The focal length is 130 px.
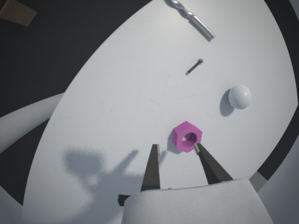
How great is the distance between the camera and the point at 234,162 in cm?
23.4

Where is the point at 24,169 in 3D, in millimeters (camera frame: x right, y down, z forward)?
(-2019, 924, 1181)

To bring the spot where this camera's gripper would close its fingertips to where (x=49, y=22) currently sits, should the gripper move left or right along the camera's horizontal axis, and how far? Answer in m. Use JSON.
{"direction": "left", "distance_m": 1.040}

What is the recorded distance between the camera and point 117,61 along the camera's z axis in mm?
148

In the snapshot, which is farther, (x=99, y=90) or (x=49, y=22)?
(x=49, y=22)

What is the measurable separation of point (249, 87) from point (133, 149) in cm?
23.4

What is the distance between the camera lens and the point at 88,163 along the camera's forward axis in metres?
0.19

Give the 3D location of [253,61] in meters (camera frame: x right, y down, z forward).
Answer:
(0.198, -0.097, 0.169)

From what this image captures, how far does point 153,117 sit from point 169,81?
0.06m

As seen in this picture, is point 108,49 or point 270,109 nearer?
point 108,49

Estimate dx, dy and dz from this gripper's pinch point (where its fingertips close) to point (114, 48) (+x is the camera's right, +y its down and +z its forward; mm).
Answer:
(-74, -117, 11)

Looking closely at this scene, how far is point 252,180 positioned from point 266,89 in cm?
238.4

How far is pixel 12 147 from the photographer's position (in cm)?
105.5

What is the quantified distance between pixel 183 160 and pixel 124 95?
5.79 inches

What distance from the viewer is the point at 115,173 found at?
0.648ft

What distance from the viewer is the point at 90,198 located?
213mm

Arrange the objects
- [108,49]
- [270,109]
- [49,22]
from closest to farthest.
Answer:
[108,49] < [270,109] < [49,22]

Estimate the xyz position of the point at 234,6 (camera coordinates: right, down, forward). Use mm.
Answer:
(153, -190, 135)

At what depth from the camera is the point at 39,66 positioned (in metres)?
0.88

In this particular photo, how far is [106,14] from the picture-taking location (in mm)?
851

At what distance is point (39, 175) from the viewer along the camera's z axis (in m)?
0.18

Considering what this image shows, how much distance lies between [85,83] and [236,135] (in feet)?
0.91

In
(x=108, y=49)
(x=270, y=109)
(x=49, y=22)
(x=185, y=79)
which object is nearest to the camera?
(x=108, y=49)

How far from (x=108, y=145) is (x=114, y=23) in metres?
1.11

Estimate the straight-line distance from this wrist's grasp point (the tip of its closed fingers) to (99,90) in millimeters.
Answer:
117

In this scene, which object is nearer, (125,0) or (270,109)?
(270,109)
